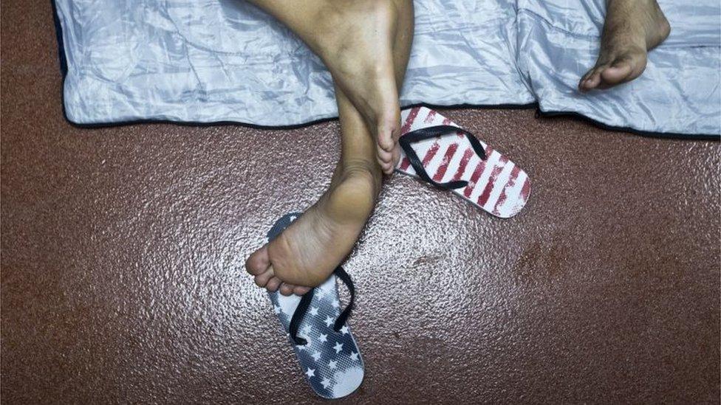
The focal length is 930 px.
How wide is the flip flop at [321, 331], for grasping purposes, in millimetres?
90 millimetres
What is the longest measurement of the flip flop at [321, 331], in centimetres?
26.0 centimetres
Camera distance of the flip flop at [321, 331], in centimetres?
127.4 centimetres
